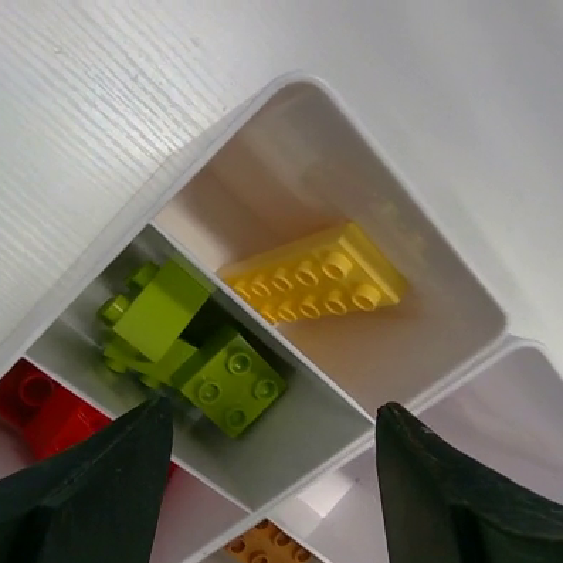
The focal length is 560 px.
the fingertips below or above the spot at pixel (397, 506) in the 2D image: above
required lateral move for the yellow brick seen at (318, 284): right
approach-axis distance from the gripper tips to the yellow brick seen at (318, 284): 0.062 meters
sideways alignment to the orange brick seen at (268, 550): left: 0.005 meters
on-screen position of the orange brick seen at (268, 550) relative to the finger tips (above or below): below
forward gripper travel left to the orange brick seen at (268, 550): 0.014 meters
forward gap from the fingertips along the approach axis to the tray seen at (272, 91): 0.040 meters
